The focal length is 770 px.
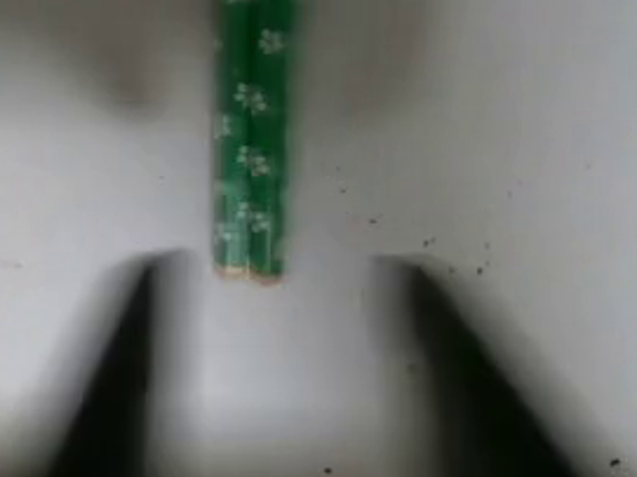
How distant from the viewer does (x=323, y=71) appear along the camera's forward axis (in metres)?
0.147

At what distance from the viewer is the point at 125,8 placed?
137 millimetres

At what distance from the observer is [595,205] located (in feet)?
0.545

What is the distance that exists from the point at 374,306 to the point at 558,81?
0.192ft

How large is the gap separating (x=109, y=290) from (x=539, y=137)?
9.4cm

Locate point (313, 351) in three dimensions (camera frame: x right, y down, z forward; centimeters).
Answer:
(-0.2, 2.6, 17.7)

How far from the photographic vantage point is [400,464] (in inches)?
7.70

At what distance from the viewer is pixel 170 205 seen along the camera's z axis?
0.512ft

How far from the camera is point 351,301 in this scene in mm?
171

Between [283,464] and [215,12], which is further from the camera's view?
[283,464]

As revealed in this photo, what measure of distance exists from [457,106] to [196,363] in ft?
0.261

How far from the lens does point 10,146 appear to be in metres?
0.147

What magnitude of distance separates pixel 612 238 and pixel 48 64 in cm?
12.0

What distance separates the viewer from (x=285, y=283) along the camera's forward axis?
0.167 m

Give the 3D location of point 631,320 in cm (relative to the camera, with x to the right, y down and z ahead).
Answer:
(7.0, 1.9, 18.1)

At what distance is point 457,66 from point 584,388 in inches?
3.43

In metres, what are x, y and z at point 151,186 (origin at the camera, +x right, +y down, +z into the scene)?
(-0.034, -0.010, 0.154)

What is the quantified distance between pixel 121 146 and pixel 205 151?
0.055 feet

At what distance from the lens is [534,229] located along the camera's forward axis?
0.167 m
